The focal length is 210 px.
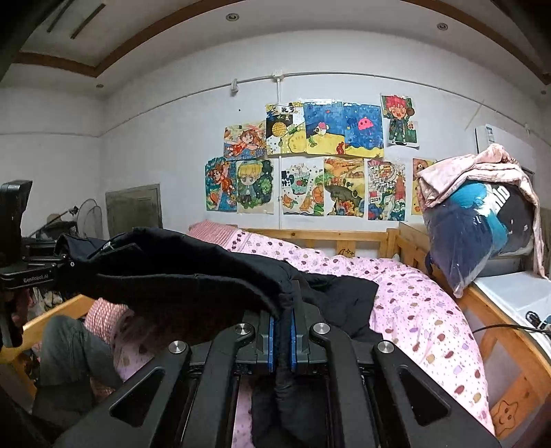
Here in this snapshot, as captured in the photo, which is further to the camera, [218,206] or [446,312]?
[218,206]

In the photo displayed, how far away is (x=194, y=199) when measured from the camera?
1483 millimetres

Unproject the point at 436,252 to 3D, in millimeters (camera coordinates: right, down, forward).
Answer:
(494, 63, 518)

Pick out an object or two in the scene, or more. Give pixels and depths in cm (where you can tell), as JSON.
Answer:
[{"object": "jacket", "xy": [193, 272]}, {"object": "duvet", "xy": [412, 296], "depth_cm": 44.6}]

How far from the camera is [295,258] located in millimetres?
808

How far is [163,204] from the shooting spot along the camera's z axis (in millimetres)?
1572

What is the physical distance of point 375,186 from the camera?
3.885ft

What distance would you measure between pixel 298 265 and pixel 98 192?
97.23 inches

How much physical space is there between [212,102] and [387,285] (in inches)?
61.32

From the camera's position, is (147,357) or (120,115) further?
(120,115)

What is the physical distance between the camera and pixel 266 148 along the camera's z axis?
1286 mm

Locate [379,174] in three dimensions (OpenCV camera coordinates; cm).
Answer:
(62.9, -35.5, 116.1)

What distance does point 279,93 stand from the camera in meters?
1.191

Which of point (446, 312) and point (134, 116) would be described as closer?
point (446, 312)

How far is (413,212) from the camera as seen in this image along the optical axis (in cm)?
115.1

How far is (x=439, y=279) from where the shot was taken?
0.529m

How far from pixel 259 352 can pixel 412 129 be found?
1.480m

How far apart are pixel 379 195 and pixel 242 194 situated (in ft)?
2.883
